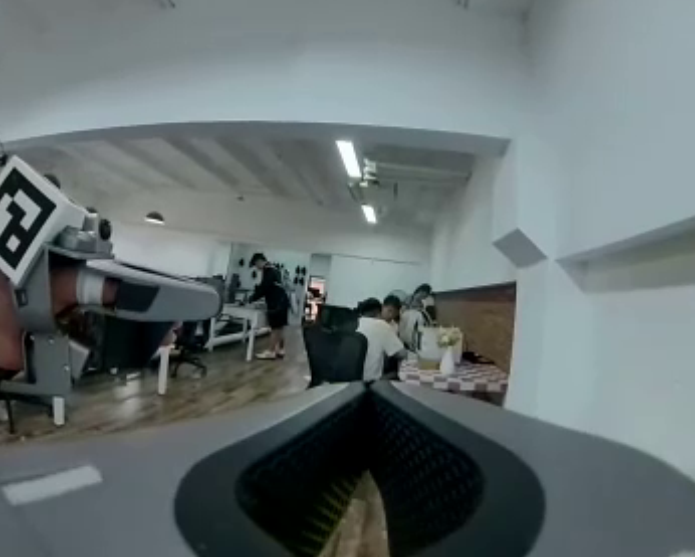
How far do you reckon point (475,330) is from point (440,370)? Use meters. Leave out the unit.
1.36
How far do you reckon point (479,109) is from point (187,129)? Use meters. Leave out the unit.
1.91
How far do you reckon point (434,254) is from point (288,186)? Use meters. Leave out the unit.
2.80
For this image, determine the depth of point (187,129). Use meters. Leave out the unit.
1.86
